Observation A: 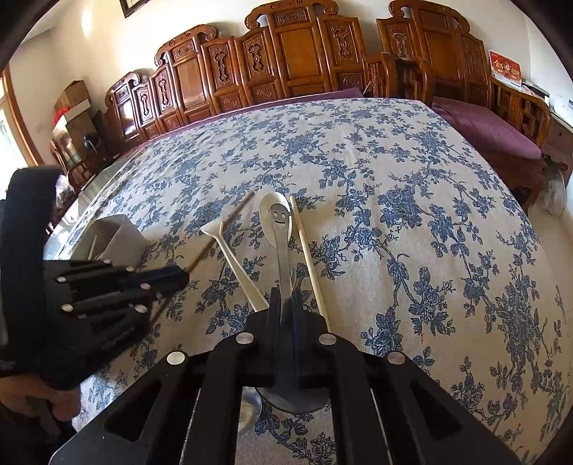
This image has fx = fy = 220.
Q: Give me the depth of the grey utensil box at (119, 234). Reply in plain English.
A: The depth is 8.3 inches.
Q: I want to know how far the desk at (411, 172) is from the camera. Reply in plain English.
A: About 9.6 inches from the camera.
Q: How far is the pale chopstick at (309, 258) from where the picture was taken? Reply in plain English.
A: Maybe 7.5 inches.
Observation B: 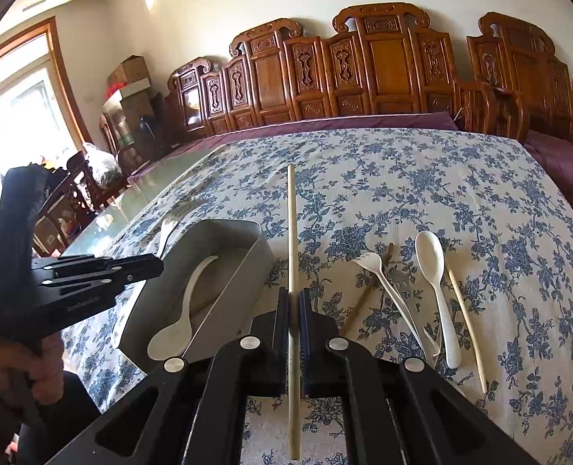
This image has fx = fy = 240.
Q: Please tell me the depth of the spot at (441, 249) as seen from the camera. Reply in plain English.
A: Depth: 9.0 inches.
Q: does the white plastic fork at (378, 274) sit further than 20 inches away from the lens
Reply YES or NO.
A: NO.
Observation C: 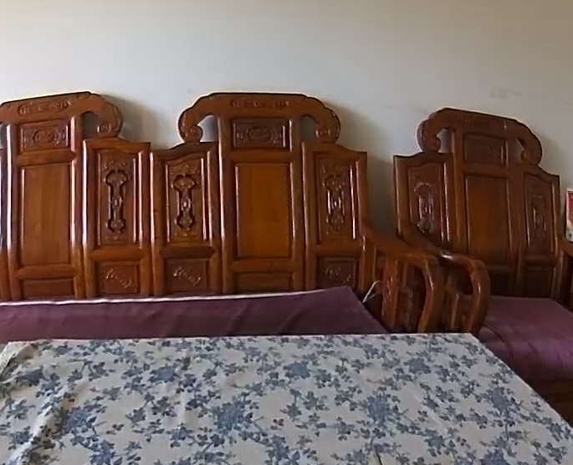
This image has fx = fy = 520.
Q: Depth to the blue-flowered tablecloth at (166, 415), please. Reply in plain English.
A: Looks like 27.7 inches.
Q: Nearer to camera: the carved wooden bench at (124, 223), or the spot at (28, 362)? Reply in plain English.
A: The spot at (28, 362).
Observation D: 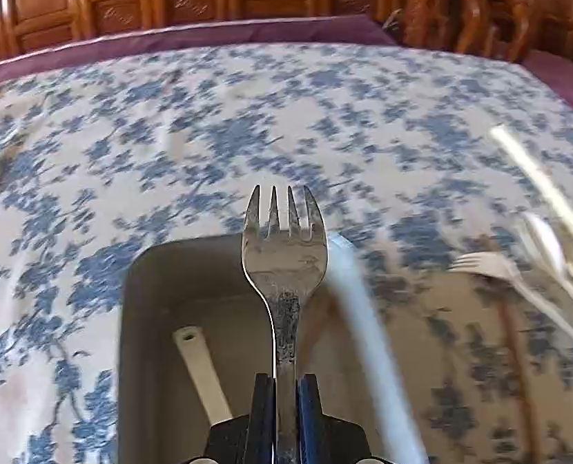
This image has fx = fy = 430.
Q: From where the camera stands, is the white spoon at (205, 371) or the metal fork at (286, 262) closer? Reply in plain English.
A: It looks like the metal fork is nearer.
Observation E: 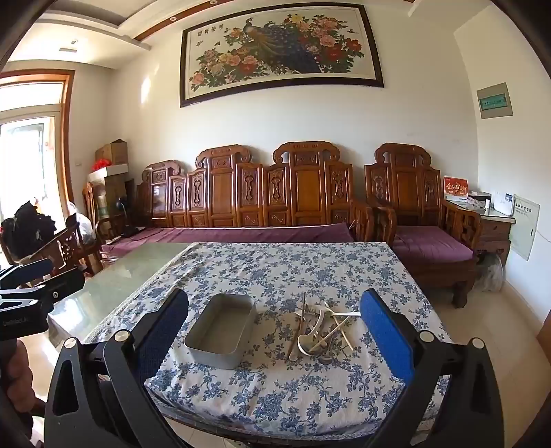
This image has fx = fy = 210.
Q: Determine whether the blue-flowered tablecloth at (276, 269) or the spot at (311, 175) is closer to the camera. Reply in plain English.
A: It looks like the blue-flowered tablecloth at (276, 269) is nearer.
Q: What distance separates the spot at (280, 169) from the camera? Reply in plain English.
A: The camera is 63.8 inches from the spot at (280, 169).
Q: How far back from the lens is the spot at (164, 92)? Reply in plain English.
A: 63.0 inches.
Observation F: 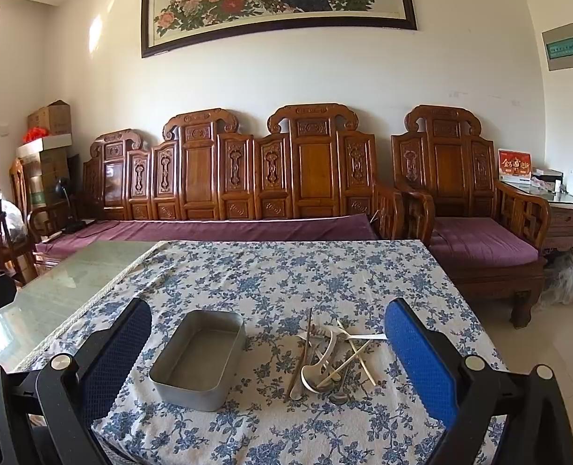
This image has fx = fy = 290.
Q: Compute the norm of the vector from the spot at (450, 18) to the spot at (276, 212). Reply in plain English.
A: The distance is about 68.2 inches.
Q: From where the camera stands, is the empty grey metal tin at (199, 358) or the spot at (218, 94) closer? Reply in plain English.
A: The empty grey metal tin at (199, 358) is closer to the camera.
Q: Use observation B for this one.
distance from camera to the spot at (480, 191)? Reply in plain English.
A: Around 11.9 inches.
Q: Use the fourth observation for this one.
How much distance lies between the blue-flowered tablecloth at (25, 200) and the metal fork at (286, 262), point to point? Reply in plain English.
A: approx 11.9 inches
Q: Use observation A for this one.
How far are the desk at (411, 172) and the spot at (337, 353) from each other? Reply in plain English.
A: Approximately 10.3 inches.
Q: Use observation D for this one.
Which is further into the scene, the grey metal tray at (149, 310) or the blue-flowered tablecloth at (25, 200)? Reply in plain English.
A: It would be the blue-flowered tablecloth.
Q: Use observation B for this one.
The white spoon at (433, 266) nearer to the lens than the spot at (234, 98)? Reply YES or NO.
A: YES.
